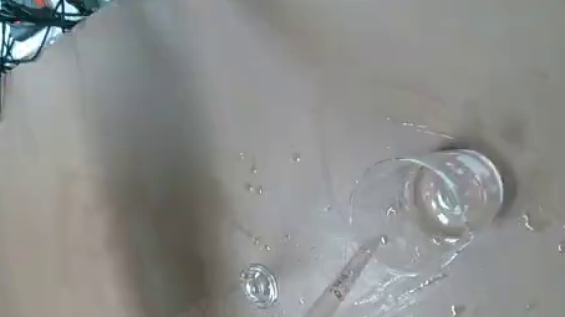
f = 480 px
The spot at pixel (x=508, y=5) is zero centimetres above the table.
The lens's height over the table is forty-five centimetres.
